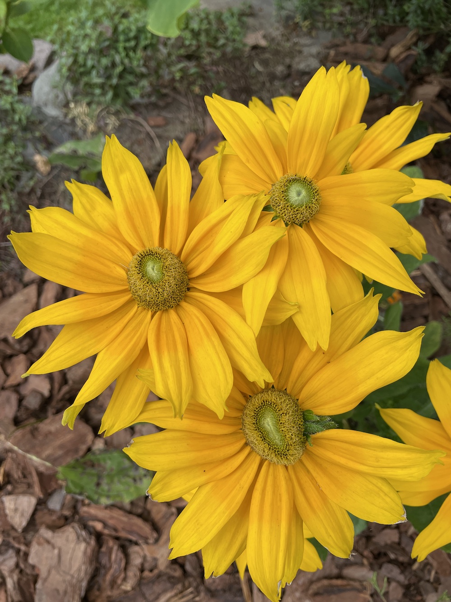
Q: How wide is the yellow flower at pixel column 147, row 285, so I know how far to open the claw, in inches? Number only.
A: 4.6
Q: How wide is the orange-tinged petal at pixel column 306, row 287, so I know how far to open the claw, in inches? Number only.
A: 0.7
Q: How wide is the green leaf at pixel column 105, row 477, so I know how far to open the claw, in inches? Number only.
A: 1.3
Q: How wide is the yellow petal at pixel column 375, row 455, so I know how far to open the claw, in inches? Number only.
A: 0.6
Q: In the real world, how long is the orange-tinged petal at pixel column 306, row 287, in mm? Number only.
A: 50
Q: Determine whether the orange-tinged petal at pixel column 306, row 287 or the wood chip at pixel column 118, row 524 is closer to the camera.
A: orange-tinged petal
